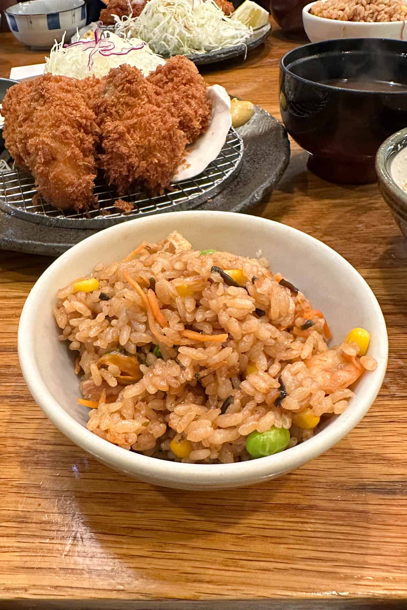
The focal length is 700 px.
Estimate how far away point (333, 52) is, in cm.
35.2
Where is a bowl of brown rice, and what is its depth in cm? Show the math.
Position in the image: (201, 348)
Edges: (18, 342), (384, 354)
Apparent span = sqrt((384 - 18)^2 + (354 - 342)^2) = 366 px
True span: about 11.9 cm
Distance from the camera = focal length * true span / apparent span = 700 * 11.9 / 366 = 22.8 cm
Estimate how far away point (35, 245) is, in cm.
29.3
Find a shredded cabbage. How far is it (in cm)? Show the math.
Position in the image: (100, 55)
Edges: (45, 59), (161, 58)
Apparent span = sqrt((161 - 45)^2 + (59 - 58)^2) = 116 px
True span: about 6.8 cm
Distance from the camera = focal length * true span / apparent span = 700 * 6.8 / 116 = 41.0 cm
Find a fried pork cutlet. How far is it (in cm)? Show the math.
Position in the image: (137, 132)
Edges: (120, 66), (153, 191)
Apparent span = sqrt((153 - 120)^2 + (191 - 66)^2) = 129 px
True span: about 5.9 cm
Distance from the camera = focal length * true span / apparent span = 700 * 5.9 / 129 = 32.0 cm
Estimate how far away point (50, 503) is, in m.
0.23
